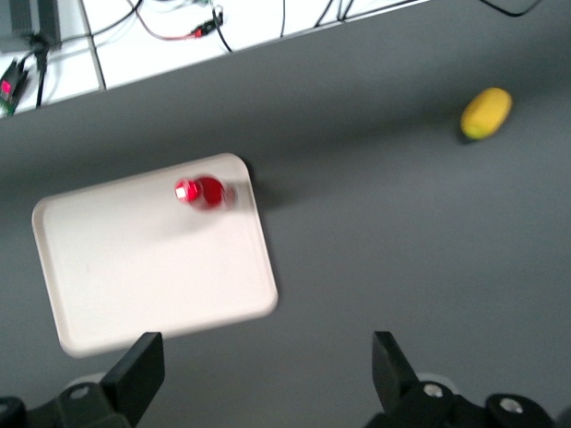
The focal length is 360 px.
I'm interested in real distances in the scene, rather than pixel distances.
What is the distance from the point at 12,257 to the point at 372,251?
1.985ft

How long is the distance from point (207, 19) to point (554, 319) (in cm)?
75.8

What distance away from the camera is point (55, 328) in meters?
0.594

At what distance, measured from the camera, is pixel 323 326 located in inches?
22.89

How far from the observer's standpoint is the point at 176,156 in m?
0.591

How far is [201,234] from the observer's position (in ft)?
1.928

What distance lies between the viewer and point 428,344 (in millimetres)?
576

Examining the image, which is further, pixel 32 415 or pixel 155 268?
pixel 155 268

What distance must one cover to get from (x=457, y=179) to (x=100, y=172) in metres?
0.592

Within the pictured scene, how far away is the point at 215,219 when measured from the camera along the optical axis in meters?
0.587

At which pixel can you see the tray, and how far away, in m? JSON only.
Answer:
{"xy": [125, 272], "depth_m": 0.591}

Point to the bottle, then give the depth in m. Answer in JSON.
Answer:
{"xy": [201, 193], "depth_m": 0.449}

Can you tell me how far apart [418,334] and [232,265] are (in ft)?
1.063

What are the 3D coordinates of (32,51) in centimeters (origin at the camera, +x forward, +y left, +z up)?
(59.8, 42.7, 27.5)

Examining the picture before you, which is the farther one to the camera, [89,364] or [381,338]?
[89,364]

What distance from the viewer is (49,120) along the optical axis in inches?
23.54

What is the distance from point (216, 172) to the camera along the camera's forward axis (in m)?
0.587

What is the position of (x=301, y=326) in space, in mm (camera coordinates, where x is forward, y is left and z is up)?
(583, -26, -186)
